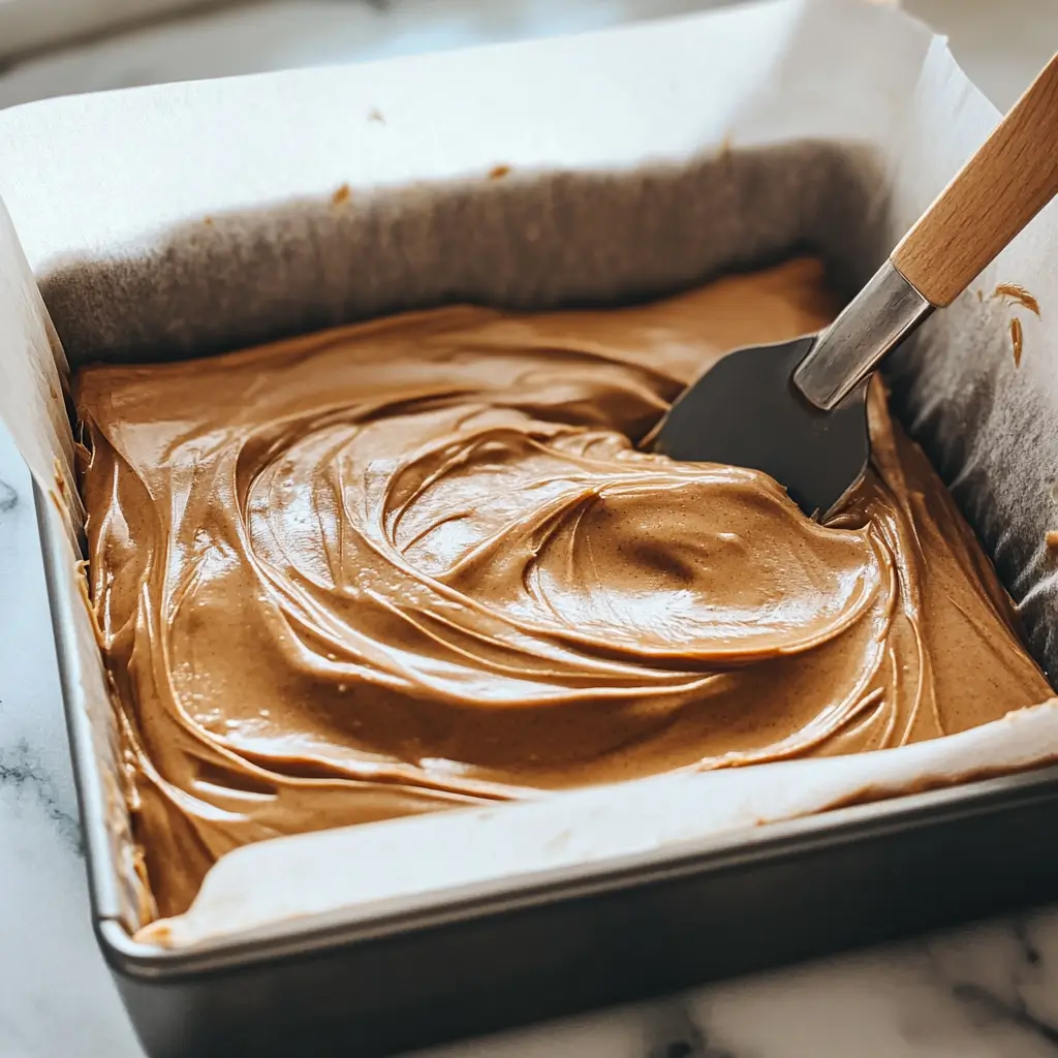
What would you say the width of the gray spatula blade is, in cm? 4.6 cm.
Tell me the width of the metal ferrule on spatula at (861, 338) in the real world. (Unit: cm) 1.4 cm.
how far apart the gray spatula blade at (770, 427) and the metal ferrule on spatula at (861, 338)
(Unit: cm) 3.5 cm.
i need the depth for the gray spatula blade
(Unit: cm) 44.8 cm.
